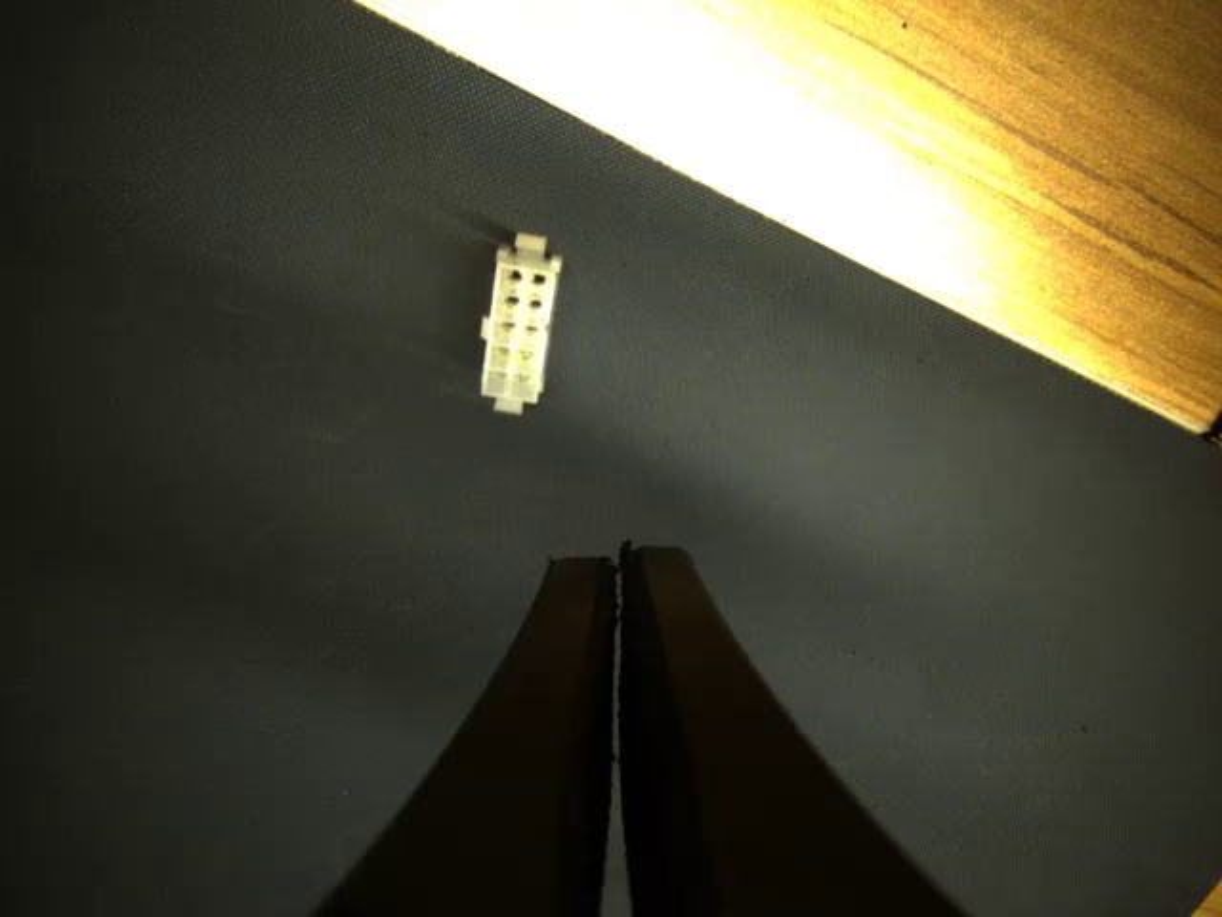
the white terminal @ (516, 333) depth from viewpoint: 20 cm
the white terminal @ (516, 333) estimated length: 3 cm
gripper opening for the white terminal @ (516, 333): 1 cm
